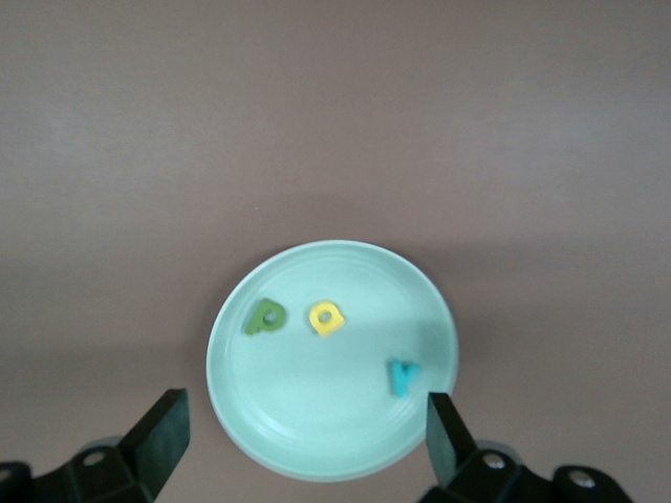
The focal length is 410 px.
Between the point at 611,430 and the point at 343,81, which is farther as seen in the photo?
the point at 611,430

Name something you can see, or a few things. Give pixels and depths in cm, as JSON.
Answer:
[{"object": "green plate", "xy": [332, 440], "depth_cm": 35.2}]

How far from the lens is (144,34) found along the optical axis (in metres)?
0.30

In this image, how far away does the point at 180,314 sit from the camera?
12.92 inches

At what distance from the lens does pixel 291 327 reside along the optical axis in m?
0.34

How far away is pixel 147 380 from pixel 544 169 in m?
0.38

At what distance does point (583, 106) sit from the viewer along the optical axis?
344 millimetres

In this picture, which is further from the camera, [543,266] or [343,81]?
[543,266]

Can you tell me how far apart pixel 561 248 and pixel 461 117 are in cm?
14.8

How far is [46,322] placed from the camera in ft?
1.04

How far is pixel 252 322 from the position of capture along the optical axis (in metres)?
0.32

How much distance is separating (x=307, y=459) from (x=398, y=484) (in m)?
0.10

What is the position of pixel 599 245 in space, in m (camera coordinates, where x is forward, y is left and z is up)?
(0.364, -0.236, 0.007)

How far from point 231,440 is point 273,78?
0.993ft

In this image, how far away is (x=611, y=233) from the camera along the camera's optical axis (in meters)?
0.36

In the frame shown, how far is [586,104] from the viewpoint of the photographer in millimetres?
344

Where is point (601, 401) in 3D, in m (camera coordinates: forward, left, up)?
(0.386, -0.253, -0.143)

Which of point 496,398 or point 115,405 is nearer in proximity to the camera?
point 115,405
